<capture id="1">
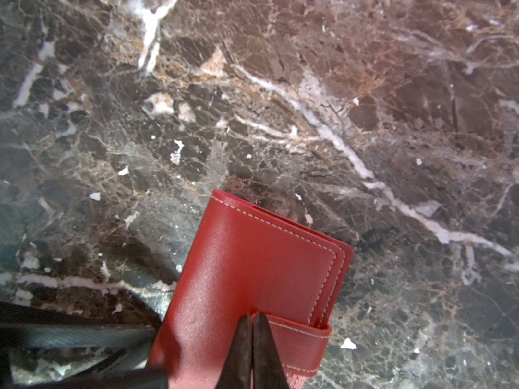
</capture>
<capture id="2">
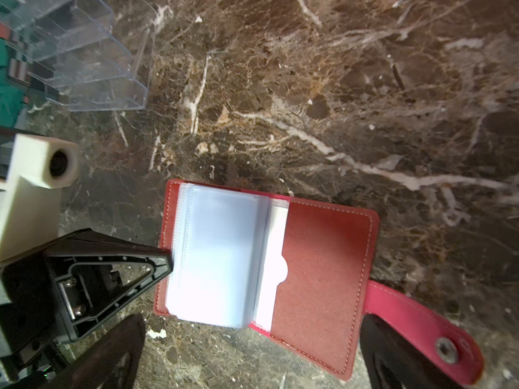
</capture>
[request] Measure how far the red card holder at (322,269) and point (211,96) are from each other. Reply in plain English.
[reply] About 17.2 centimeters apart.
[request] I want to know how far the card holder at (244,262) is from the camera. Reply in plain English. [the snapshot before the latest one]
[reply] 10.1 centimeters from the camera.
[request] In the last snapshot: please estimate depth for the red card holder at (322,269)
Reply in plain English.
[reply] It's about 14.9 centimeters away.
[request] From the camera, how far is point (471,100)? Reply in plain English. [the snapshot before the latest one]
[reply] It's roughly 12.5 centimeters from the lens.
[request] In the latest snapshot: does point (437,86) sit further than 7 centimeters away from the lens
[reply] yes
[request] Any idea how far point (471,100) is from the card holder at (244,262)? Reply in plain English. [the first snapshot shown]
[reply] roughly 14.6 centimeters
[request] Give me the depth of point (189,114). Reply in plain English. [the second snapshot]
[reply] Roughly 22.1 centimeters from the viewpoint.
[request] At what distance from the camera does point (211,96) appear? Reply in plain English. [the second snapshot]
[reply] Its depth is about 20.9 centimeters.
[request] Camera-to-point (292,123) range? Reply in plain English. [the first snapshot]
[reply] Its depth is about 12.1 centimeters.
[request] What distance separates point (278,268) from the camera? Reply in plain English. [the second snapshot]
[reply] Depth: 16.4 centimeters.
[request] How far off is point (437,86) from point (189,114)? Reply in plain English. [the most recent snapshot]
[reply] Somewhere around 19.7 centimeters.
